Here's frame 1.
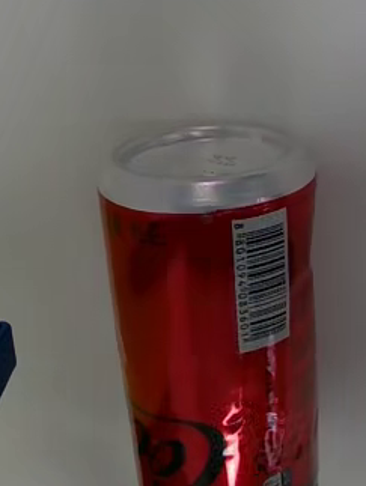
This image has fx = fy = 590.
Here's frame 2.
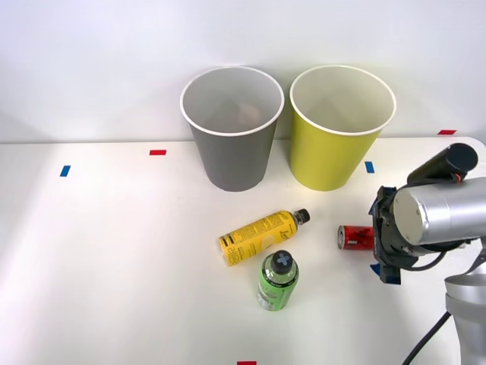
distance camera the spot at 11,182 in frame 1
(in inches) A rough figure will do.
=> 8 in or so.
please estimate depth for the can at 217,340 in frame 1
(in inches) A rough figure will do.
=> About 5 in.
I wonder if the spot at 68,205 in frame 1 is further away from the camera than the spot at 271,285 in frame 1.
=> yes
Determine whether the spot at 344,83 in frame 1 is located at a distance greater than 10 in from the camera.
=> no
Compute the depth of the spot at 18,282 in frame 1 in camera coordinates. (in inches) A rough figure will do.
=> That's 9 in.
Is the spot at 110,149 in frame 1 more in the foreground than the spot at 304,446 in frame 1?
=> no
